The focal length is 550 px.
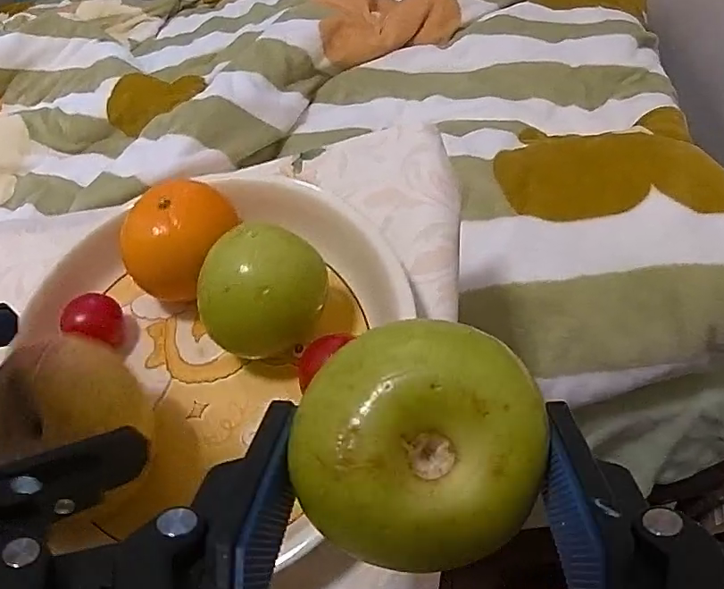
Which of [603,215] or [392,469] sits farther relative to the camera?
[603,215]

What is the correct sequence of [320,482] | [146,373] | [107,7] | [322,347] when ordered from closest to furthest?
[320,482] < [322,347] < [146,373] < [107,7]

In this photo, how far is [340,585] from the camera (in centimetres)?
18.0

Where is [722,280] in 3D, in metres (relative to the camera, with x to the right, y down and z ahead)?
(0.266, -0.009, 0.343)

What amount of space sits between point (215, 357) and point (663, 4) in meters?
1.088

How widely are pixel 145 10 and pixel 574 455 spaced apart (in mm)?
1107

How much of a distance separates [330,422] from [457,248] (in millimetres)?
178

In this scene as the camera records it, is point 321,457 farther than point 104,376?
No

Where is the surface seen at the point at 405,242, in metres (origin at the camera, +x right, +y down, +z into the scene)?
(0.021, -0.025, 0.259)

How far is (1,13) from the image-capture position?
3.608 feet

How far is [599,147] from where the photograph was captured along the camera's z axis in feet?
1.397

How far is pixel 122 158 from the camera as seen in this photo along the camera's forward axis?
57.6 cm

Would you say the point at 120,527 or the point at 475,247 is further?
the point at 475,247

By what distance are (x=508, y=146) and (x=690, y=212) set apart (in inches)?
7.67

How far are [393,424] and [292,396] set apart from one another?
0.140 metres

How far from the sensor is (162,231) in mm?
231

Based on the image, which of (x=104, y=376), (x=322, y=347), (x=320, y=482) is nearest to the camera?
(x=320, y=482)

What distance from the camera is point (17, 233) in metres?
0.332

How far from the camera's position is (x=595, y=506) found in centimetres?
7.6

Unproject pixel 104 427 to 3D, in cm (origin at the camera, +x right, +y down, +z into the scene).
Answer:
(-8.8, 4.5, 16.8)

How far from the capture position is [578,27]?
683 mm

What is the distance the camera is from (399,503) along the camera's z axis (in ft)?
0.289

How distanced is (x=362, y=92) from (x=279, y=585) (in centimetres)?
62.7
